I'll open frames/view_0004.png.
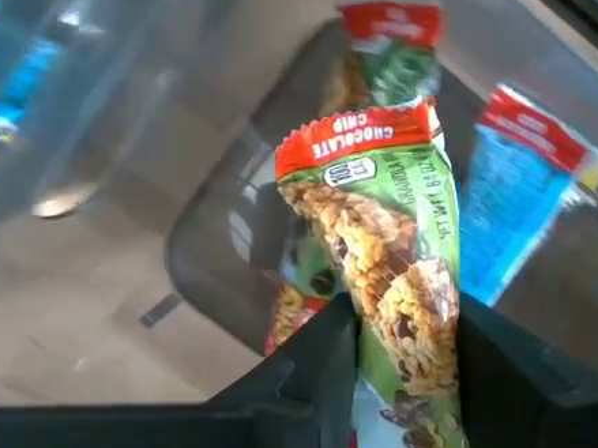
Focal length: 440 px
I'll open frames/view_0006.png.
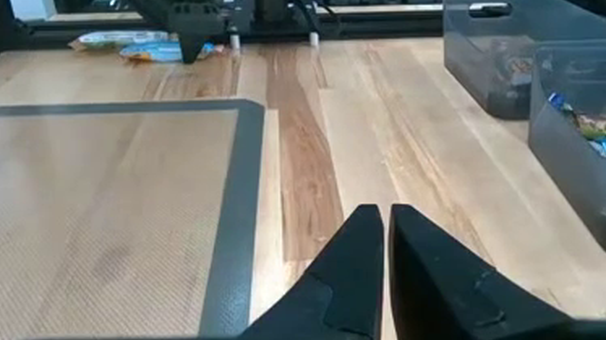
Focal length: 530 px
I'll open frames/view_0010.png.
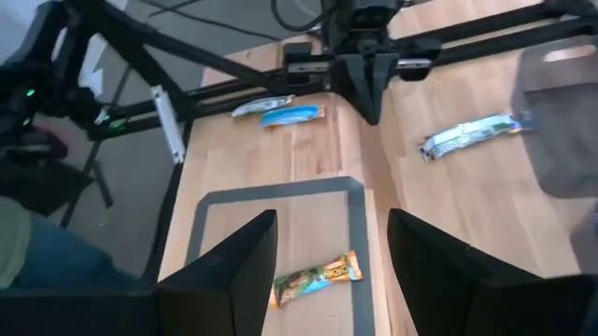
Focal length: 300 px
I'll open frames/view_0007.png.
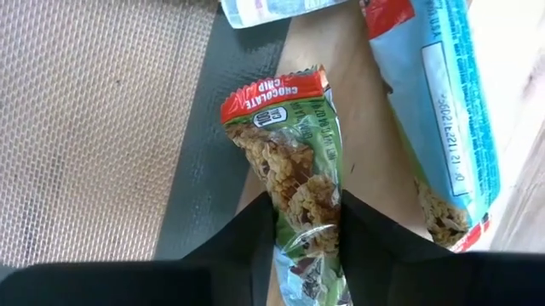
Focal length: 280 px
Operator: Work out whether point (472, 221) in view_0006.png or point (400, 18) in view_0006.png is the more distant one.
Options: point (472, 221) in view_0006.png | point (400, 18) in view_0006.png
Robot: point (400, 18) in view_0006.png
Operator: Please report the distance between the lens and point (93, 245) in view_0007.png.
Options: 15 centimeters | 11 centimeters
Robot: 11 centimeters
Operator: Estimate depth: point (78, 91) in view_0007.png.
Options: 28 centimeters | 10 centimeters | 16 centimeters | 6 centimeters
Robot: 10 centimeters
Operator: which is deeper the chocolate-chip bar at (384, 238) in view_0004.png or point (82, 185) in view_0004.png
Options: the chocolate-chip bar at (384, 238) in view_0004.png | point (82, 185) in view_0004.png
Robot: point (82, 185) in view_0004.png
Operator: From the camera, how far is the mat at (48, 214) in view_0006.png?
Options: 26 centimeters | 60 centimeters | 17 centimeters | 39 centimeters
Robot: 39 centimeters
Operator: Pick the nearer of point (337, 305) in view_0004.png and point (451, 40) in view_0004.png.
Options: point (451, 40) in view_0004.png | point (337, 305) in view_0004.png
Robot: point (337, 305) in view_0004.png
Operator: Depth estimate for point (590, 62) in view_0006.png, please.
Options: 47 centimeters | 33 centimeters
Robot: 47 centimeters
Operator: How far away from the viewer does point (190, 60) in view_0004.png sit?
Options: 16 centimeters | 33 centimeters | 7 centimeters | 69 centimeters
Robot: 16 centimeters
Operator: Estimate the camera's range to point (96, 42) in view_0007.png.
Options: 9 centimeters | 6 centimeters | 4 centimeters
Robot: 9 centimeters
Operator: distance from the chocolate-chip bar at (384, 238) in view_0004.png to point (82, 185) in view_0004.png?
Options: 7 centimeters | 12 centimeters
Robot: 12 centimeters
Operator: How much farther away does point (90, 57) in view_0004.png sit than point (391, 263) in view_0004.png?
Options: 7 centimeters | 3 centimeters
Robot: 7 centimeters
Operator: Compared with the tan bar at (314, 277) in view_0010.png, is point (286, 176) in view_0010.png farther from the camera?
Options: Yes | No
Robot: Yes
